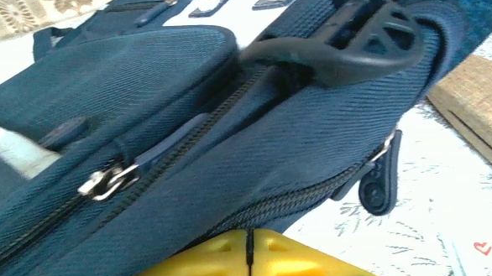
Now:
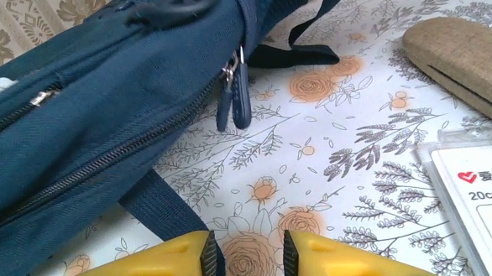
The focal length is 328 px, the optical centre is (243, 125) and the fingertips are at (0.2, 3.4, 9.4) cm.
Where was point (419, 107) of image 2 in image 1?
[434, 155]
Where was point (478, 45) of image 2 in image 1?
out of view
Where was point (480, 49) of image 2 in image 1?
out of view
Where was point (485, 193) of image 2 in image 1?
out of view
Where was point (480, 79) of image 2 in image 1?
out of view
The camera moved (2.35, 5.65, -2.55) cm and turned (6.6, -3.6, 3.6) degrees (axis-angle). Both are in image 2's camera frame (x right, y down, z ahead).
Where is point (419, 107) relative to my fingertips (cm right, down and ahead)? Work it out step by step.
Same point in image 1: (434, 155)
Lens distortion: small
Without the rotation = (434, 155) rotated by (-6.6, 3.6, -3.6) degrees = (469, 182)
Shift in y = 182 - 107 = 75 px
Pixels from centre = 182 - 125 = 57 px
Depth = (focal length * move down - pixels from centre * move ahead) / shift = (328 * 5.65 - 57 * (-2.55)) / 75 = (1853.2 - (-145.35)) / 75 = 1998.55 / 75 = 26.6 cm
Right of the camera = (x - centre x) * depth / focal length = (419 - 243) * 26.6 / 328 = 14.3 cm
Down from the camera = (y - centre y) * depth / focal length = (107 - 125) * 26.6 / 328 = -1.5 cm
Offset = (right, down, depth) - fingertips = (14.3, -1.5, 26.6) - (0.2, 3.4, 9.4) = (14.1, -4.9, 17.2) cm
Is that point where the fingertips would close? no
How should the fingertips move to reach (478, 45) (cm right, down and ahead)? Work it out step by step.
Same point in image 1: out of view, so can't triangulate
Estimated depth: about 24.6 cm
Right of the camera: about 17.9 cm
Down from the camera: about -6.1 cm
Offset = (right, down, depth) - fingertips = (17.9, -6.1, 24.6) - (0.2, 3.4, 9.4) = (17.7, -9.5, 15.2) cm
Is that point where the fingertips would close? no
